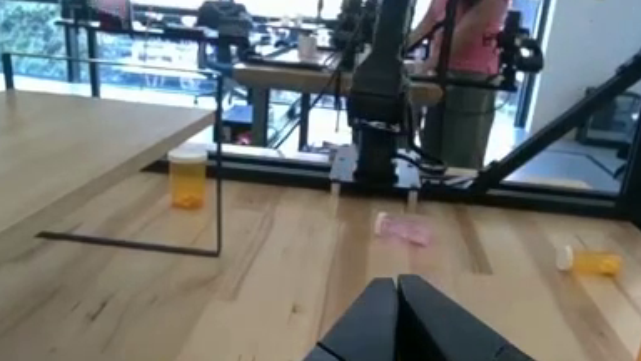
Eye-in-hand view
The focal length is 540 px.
> Work out how much farther the spot at [97, 77] lies from the camera than the spot at [620, 189] does. Tell me briefly.
Around 340.2 cm deeper.
> Work out how much farther the spot at [62, 40] lies from the camera than the spot at [408, 119] does. Tell me briefly.
Around 333.5 cm deeper.
> Work out how much farther the spot at [231, 132] lies from the camera than the spot at [386, 174] does. Tell me briefly.
Around 195.5 cm deeper.
> Guess how far the spot at [633, 86] is from the lens. Answer in a sentence.
I'd estimate 67.7 cm.
> dist the spot at [97, 77] to the spot at [633, 86]? Tell me briefly.
Looks like 407.7 cm.
> Tell me how far it is between the spot at [62, 40] and the spot at [408, 119]. Tell me briefly.
Looks like 399.8 cm.
